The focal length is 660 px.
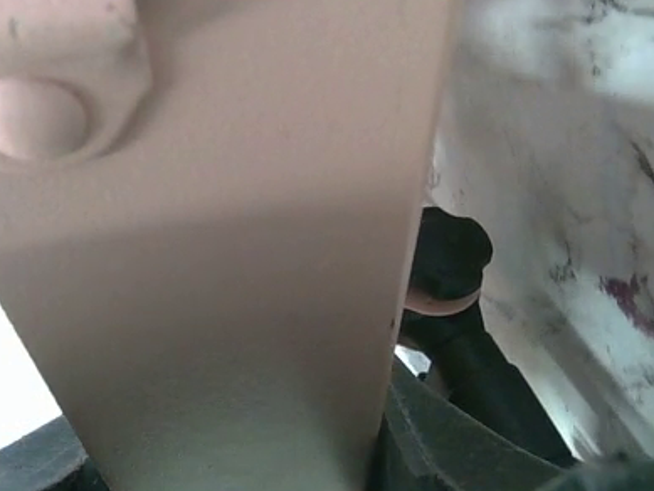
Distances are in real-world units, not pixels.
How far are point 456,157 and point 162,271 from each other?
0.158 m

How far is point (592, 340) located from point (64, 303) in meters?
0.136

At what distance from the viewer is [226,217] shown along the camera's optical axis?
0.212 ft

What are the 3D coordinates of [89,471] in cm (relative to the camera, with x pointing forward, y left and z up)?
(7.3, 2.7, -2.6)

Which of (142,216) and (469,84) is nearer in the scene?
(142,216)

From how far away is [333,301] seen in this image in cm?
7.7

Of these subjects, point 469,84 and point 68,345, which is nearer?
point 68,345

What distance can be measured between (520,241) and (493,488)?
15.6 cm

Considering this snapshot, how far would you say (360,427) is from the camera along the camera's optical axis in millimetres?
97

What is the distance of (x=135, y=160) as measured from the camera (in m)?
0.058

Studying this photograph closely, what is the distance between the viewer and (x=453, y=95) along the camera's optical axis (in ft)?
0.646

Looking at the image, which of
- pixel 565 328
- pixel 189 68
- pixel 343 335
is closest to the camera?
pixel 189 68

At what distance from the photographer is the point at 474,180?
20.4 centimetres

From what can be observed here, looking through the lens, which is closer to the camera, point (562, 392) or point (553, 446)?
point (553, 446)

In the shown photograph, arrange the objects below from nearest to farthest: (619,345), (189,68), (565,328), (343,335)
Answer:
(189,68) → (343,335) → (619,345) → (565,328)

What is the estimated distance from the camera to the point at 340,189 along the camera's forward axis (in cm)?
6.5

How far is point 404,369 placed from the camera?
0.115 metres

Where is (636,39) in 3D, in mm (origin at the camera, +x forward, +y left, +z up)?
(112, -52, 35)

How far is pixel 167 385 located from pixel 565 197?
108 mm

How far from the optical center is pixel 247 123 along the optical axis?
0.190 feet

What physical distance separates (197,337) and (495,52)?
0.388 ft

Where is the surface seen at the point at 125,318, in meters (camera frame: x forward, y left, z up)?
(0.071, 0.022, -0.008)
